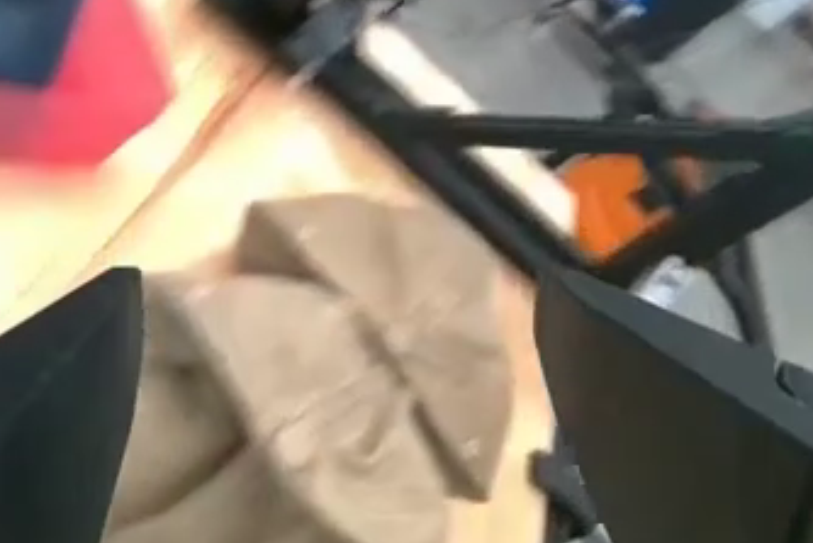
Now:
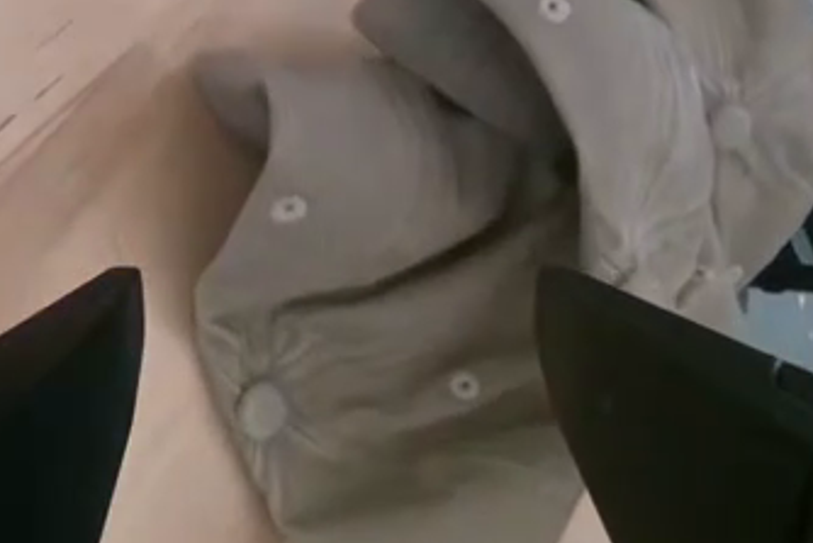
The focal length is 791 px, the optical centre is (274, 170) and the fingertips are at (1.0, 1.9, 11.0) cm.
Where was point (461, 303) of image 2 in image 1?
[231, 504]
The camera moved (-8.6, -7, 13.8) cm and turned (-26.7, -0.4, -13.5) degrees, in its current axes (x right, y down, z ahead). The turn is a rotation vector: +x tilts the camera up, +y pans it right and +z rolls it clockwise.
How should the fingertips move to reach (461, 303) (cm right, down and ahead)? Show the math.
Match in image 1: (231, 504)
Lens distortion: small
Corrected for the turn = (231, 504) rotated by (26.7, 0.4, 13.5) degrees = (210, 104)
Shift in x = 210 - 461 = -251 px
Pixels from centre = 210 - 274 = -64 px
Depth = (focal length * move right - pixels from centre * move ahead) / shift = (791 * (-8.6) - (-64) * 13.8) / (-251) = (-6802.6 - (-883.2)) / (-251) = -5919.4 / (-251) = 23.6 cm
Right of the camera = (x - centre x) * depth / focal length = (461 - 274) * 23.6 / 791 = 5.6 cm
Down from the camera = (y - centre y) * depth / focal length = (303 - 170) * 23.6 / 791 = 4.0 cm
Offset = (right, down, depth) - fingertips = (5.6, 4.0, 23.6) - (1.0, 1.9, 11.0) = (4.6, 2.1, 12.6) cm
Between the fingers? no
